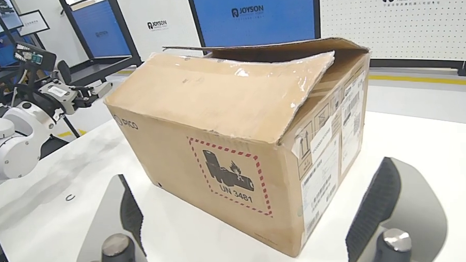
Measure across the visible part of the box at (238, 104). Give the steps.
Real span ≈ 34.5 cm
Edge pixels: (149, 57), (350, 164)
Apparent span = √((350 - 149)² + (164 - 57)²) = 228 px
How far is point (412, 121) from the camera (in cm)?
46.9
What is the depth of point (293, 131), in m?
0.22
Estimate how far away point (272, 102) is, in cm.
22.6
